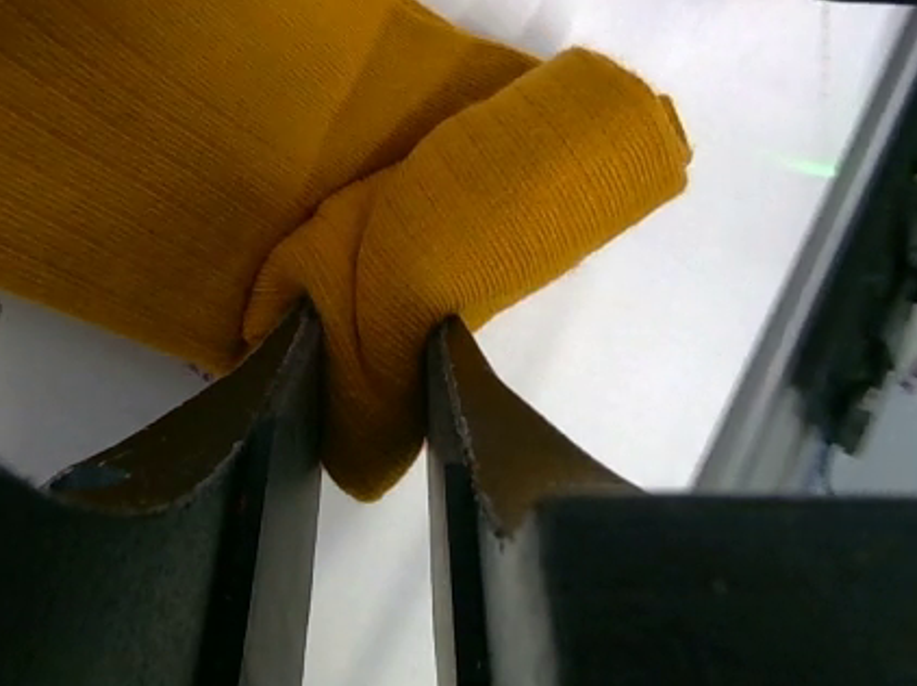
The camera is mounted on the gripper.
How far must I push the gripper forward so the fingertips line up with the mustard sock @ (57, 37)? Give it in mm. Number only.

15

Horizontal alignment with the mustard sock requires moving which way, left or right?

left

